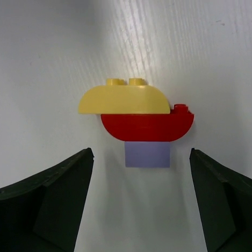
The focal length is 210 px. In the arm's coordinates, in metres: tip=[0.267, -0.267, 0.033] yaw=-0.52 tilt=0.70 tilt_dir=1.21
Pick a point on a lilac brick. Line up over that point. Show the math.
Lilac brick: at (147, 155)
Where the gripper would land: (140, 155)
Gap right in the image ~ 0.005 m
Gap up in the image ~ 0.001 m
Image right, in the arm's axes = (cos(yaw), sin(yaw)) = (cos(-0.52), sin(-0.52)) = (0.868, -0.497)
Image up, in the arm's axes = (-sin(yaw), cos(yaw)) = (0.497, 0.868)
Move = gap right * image right + gap up * image up = 0.005 * (0.868, -0.497) + 0.001 * (0.497, 0.868) = (0.005, -0.002) m
Goal = tip + move = (0.267, -0.267) + (0.005, -0.002) = (0.272, -0.269) m
Length of the move = sqrt(0.005**2 + (-0.002)**2) = 0.005 m
Lined up to begin with (within 0.02 m)? 0.005 < 0.02, so yes
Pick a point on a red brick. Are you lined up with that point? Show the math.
Red brick: at (147, 125)
Where the gripper would land: (140, 155)
Gap right in the image ~ 0.006 m
Gap up in the image ~ 0.022 m
Image right, in the arm's axes = (cos(yaw), sin(yaw)) = (cos(-0.52), sin(-0.52)) = (0.868, -0.497)
Image up, in the arm's axes = (-sin(yaw), cos(yaw)) = (0.497, 0.868)
Move = gap right * image right + gap up * image up = 0.006 * (0.868, -0.497) + 0.022 * (0.497, 0.868) = (0.016, 0.016) m
Goal = tip + move = (0.267, -0.267) + (0.016, 0.016) = (0.283, -0.251) m
Length of the move = sqrt(0.016**2 + 0.016**2) = 0.023 m
Lined up (within 0.02 m)? 0.023 >= 0.02, so no
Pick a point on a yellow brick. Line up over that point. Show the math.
Yellow brick: at (124, 100)
Where the gripper would land: (140, 155)
Gap right in the image ~ -0.010 m
Gap up in the image ~ 0.039 m
Image right, in the arm's axes = (cos(yaw), sin(yaw)) = (cos(-0.52), sin(-0.52)) = (0.868, -0.497)
Image up, in the arm's axes = (-sin(yaw), cos(yaw)) = (0.497, 0.868)
Move = gap right * image right + gap up * image up = -0.010 * (0.868, -0.497) + 0.039 * (0.497, 0.868) = (0.011, 0.039) m
Goal = tip + move = (0.267, -0.267) + (0.011, 0.039) = (0.278, -0.228) m
Length of the move = sqrt(0.011**2 + 0.039**2) = 0.041 m
Lined up to begin with (within 0.02 m)? 0.041 >= 0.02, so no
